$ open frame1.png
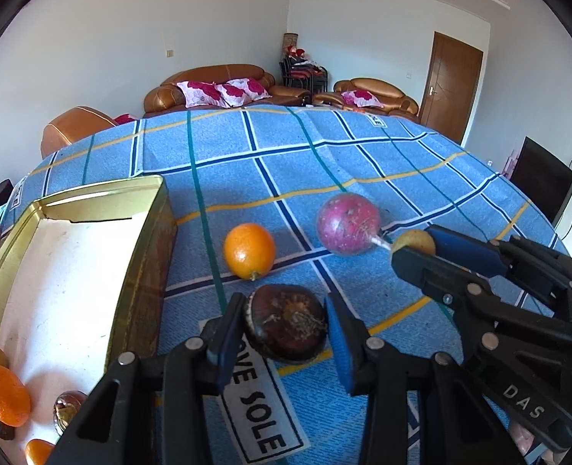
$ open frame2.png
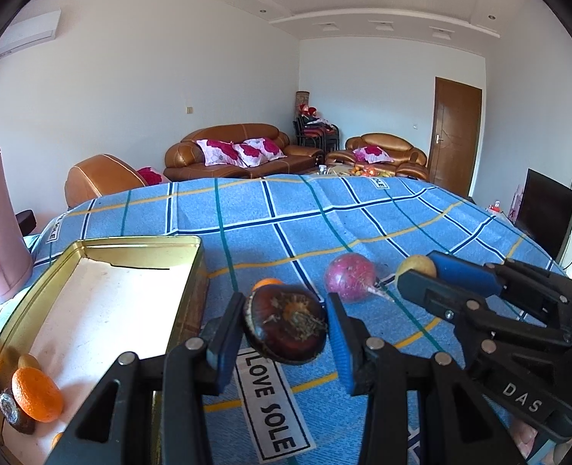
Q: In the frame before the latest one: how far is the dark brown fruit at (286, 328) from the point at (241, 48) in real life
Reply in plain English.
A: That's roughly 3709mm.
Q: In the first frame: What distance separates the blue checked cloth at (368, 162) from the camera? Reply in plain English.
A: The camera is 299mm from the blue checked cloth at (368, 162).
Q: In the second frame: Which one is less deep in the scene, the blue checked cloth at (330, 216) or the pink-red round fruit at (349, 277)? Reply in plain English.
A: The pink-red round fruit, it seems.
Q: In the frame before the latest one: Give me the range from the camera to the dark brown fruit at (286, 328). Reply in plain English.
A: Maybe 92mm.
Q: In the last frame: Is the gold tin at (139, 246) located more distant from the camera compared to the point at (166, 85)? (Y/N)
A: N
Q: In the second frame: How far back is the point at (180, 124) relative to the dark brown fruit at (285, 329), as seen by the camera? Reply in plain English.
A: by 2235mm
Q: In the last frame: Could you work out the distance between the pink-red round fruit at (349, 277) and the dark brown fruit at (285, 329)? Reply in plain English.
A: Just about 125mm.
